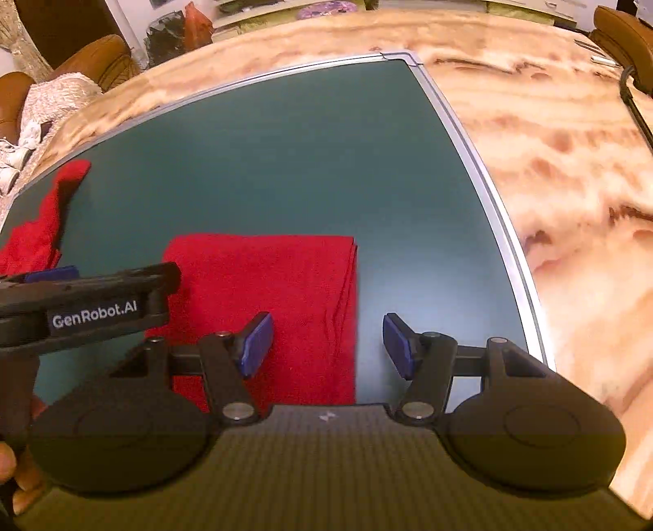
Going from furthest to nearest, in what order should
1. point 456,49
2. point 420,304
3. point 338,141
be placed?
point 456,49 → point 338,141 → point 420,304

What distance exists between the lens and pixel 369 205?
0.225 meters

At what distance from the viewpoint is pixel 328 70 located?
1.055 feet

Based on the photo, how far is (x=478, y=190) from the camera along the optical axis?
217mm

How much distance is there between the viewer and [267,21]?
1.332 metres

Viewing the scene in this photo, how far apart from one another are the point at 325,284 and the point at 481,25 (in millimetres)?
572

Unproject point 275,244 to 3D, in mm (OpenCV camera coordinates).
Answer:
(-35, -8, 187)

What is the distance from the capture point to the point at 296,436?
0.050 m

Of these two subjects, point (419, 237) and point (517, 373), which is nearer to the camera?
point (517, 373)

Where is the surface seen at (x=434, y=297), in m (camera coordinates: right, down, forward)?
(0.068, 0.026, 0.187)

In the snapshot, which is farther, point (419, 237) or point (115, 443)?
point (419, 237)

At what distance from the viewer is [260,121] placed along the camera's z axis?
0.291m

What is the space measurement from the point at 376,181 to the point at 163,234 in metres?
0.193

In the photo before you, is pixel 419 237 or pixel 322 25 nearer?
pixel 419 237

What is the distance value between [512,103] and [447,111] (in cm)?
10.1

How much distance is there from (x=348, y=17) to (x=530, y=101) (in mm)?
370

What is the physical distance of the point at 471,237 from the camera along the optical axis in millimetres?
201

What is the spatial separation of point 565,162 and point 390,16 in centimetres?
41.6

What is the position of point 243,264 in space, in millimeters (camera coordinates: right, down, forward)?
(-55, 5, 185)

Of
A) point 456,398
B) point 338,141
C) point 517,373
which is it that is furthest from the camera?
point 338,141

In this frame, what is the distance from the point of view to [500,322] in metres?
0.172

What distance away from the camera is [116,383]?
5.6cm

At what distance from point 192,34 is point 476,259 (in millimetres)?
2006
